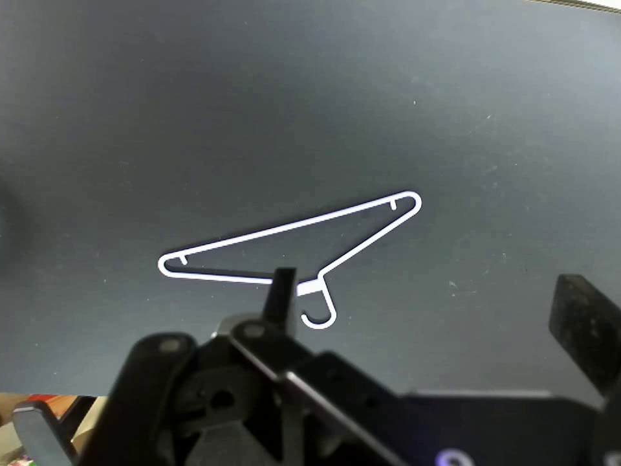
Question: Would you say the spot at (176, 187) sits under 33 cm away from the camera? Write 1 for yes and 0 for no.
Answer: 0

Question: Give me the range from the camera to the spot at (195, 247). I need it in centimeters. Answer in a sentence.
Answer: The spot at (195, 247) is at a depth of 68 cm.

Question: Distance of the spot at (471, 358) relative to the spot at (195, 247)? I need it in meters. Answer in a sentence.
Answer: The spot at (471, 358) lies at a distance from the spot at (195, 247) of about 0.51 m.

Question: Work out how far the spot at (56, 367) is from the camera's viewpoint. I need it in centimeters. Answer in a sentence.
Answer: The spot at (56, 367) sits 81 cm from the camera.

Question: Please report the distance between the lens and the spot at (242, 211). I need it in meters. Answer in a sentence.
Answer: Seen from the camera, the spot at (242, 211) lies at a depth of 0.65 m.

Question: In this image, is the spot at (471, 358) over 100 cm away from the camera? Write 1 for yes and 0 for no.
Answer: 0

